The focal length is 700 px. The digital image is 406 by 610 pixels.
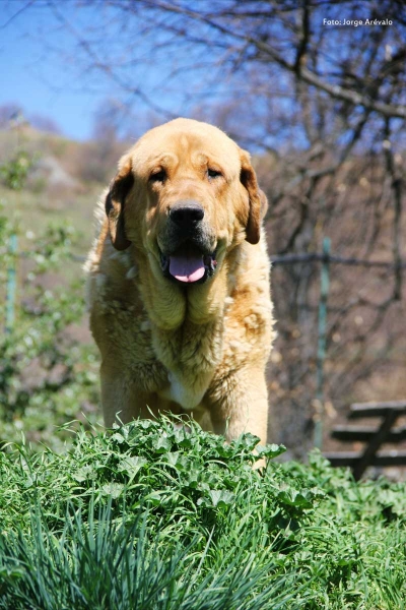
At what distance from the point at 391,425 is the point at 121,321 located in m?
4.59

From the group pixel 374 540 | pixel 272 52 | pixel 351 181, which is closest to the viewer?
pixel 374 540

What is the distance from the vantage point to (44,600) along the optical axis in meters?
2.23

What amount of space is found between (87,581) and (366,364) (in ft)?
25.2

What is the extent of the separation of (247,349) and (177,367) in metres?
0.43

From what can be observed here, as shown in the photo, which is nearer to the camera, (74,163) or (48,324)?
(48,324)

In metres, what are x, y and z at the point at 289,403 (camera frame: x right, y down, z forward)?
(1.03, 1.16, 8.31)

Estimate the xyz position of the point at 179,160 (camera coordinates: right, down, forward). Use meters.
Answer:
(-0.13, -0.77, 3.72)

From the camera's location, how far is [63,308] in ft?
23.5

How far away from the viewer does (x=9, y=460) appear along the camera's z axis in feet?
10.4

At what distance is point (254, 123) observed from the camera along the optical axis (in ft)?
30.4

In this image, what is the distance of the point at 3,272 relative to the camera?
7.33 meters

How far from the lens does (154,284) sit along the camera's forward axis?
12.9ft

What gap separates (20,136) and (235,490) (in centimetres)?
579

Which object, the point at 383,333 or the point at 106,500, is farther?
the point at 383,333

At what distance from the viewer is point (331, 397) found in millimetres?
9211

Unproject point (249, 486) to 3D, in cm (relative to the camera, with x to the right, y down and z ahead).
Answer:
(19, 76, 292)

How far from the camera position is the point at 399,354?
9.65 metres

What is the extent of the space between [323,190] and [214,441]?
6.91 m

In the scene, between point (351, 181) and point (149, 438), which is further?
point (351, 181)

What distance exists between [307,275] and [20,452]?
649cm

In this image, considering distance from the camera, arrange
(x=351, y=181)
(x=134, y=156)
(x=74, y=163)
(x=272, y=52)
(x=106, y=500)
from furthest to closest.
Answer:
(x=74, y=163), (x=351, y=181), (x=272, y=52), (x=134, y=156), (x=106, y=500)

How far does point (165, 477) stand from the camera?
284 centimetres
